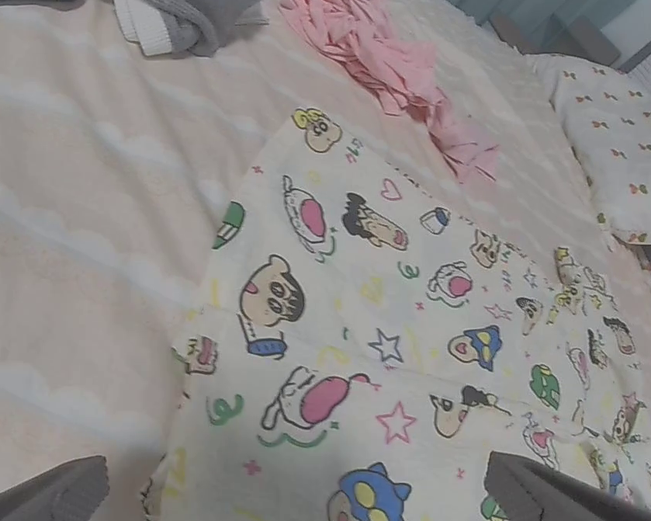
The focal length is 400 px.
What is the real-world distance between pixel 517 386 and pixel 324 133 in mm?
269

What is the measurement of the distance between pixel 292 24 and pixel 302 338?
380 mm

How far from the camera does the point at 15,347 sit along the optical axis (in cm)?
14.9

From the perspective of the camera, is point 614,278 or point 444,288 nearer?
point 444,288

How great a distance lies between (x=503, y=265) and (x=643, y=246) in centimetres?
81.2

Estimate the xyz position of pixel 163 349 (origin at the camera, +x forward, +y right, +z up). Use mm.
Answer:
(190, -81, -45)

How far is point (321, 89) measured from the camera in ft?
1.267

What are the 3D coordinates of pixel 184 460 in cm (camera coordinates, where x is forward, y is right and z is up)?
(15.2, -5.9, -8.5)

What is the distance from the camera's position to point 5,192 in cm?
17.5

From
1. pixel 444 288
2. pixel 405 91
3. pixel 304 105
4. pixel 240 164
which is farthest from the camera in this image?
pixel 405 91

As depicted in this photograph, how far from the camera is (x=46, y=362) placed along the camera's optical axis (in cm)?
15.5

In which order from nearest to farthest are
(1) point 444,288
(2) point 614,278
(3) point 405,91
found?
(1) point 444,288
(3) point 405,91
(2) point 614,278

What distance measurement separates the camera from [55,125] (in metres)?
0.207

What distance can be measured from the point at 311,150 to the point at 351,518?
25.3cm

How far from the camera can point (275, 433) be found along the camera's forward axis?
0.173 metres

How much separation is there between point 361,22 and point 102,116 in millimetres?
306

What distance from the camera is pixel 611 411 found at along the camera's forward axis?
0.402 meters

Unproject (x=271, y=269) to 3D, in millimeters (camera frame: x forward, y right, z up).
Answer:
(234, -32, -5)

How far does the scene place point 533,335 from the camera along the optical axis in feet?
1.197

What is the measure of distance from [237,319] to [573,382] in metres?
0.362

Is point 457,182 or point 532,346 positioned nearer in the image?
point 532,346

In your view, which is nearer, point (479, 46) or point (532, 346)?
point (532, 346)

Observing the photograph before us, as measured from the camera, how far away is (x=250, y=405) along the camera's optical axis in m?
0.174
